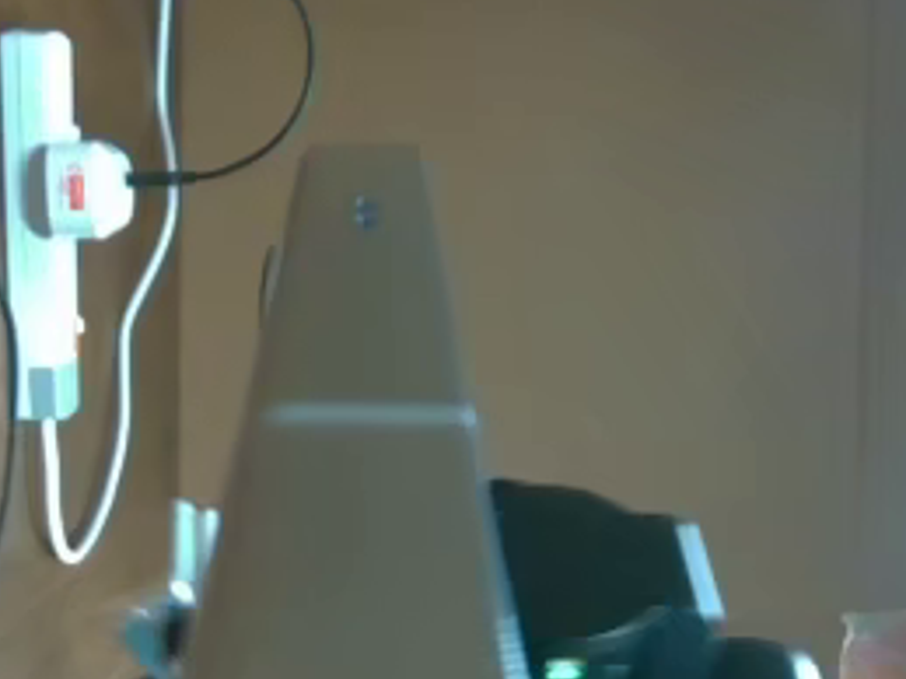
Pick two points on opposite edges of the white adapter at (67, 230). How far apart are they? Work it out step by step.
Actual size ≈ 20.3 cm
Endpoints: (62, 31), (73, 413)
Size in pixels = √((73 − 62)² + (413 − 31)²) = 382 px
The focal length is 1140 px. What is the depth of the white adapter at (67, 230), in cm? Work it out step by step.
Depth = focal length × actual size ÷ size in pixels = 1140 × 20.3 ÷ 382 = 60.6 cm
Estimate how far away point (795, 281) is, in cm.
103.0
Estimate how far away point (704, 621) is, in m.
0.292
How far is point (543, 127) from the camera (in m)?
1.013
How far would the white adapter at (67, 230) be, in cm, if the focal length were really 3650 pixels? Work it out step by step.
Depth = focal length × actual size ÷ size in pixels = 3650 × 20.3 ÷ 382 = 194.0 cm
